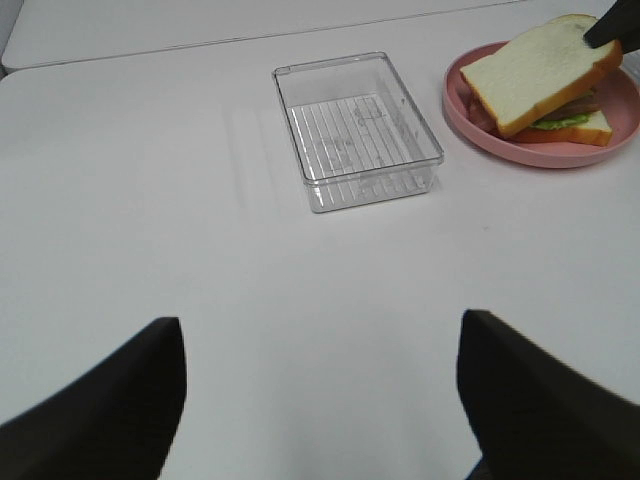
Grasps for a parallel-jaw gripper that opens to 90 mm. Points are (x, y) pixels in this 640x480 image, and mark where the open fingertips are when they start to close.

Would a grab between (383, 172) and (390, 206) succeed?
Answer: Yes

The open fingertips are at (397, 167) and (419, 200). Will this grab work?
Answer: Yes

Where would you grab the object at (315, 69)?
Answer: [[382, 123], [426, 113]]

